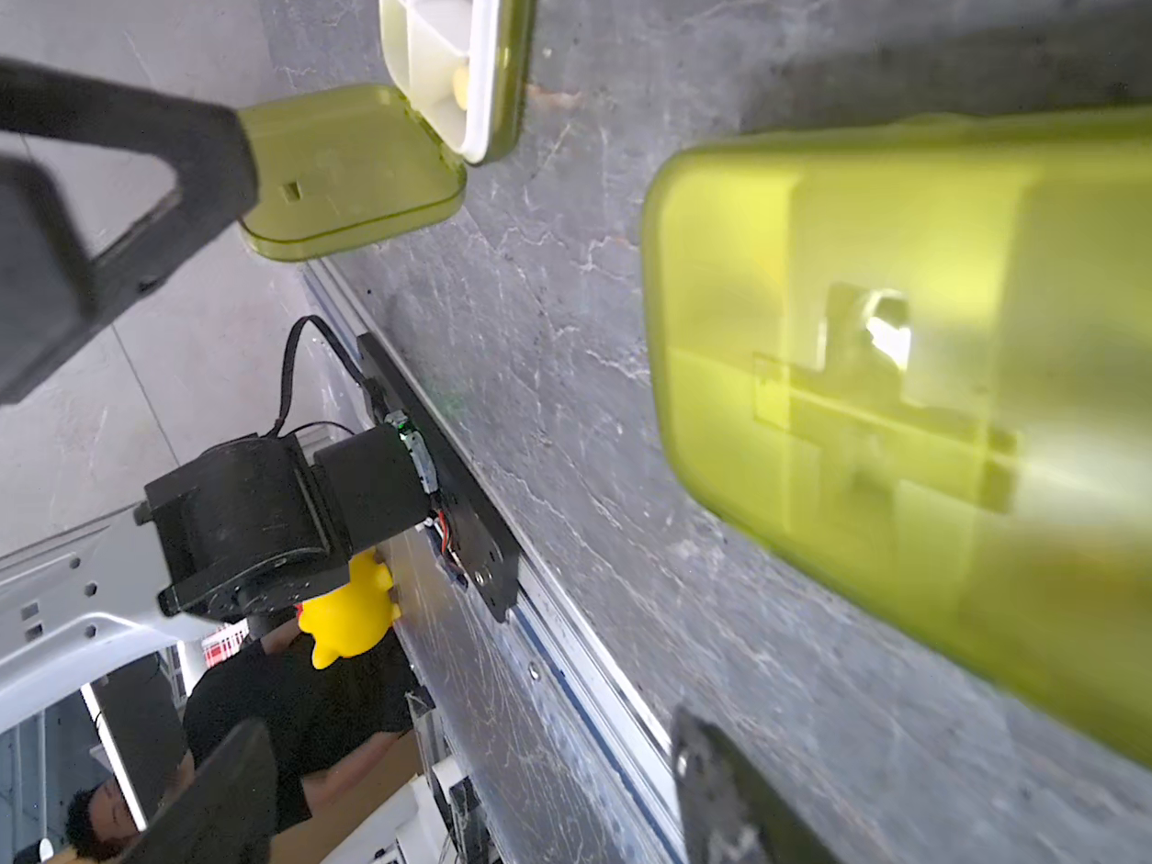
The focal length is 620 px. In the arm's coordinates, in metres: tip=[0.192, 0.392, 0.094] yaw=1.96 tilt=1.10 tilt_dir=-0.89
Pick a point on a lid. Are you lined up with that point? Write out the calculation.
Lid: pixel (881, 342)
Going straight down, the gripper lands at: (856, 533)
Gap right in the picture ~ -0.001 m
Gap up in the picture ~ 0.052 m
Picture right, in the arm's axes = (cos(yaw), sin(yaw)) = (cos(1.96), sin(1.96)) = (-0.379, 0.925)
Picture up, in the arm's axes = (-sin(yaw), cos(yaw)) = (-0.925, -0.379)
Move = gap right * picture right + gap up * picture up = -0.001 * (-0.379, 0.925) + 0.052 * (-0.925, -0.379) = (-0.048, -0.021) m
Goal = tip + move = (0.192, 0.392) + (-0.048, -0.021) = (0.144, 0.371) m
Distance to move = sqrt((-0.048)**2 + (-0.021)**2) = 0.052 m
Lined up (within 0.02 m)? 0.052 >= 0.02, so no
